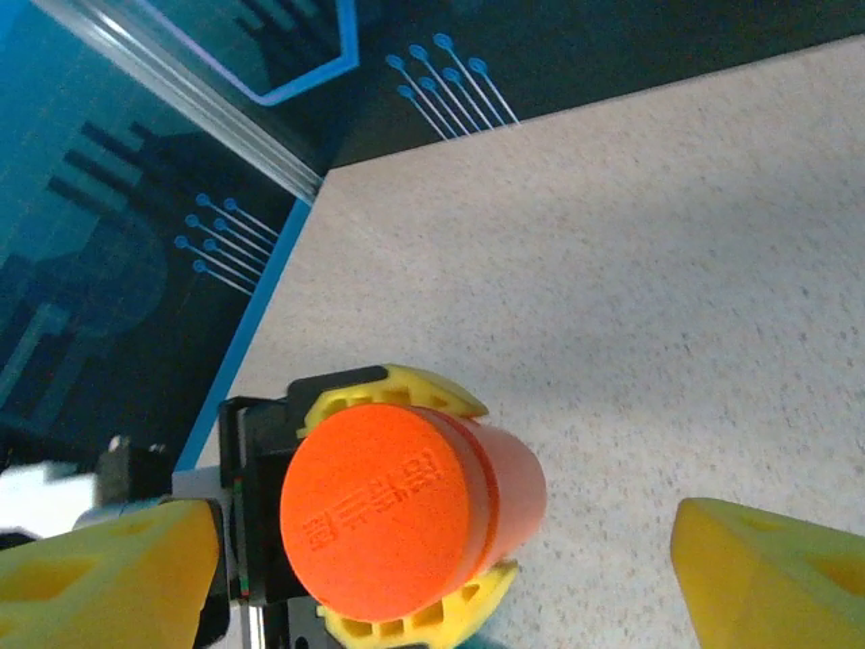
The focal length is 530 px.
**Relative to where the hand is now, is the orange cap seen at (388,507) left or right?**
From what I can see, left.

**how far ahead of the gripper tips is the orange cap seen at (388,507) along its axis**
Still 2 centimeters.

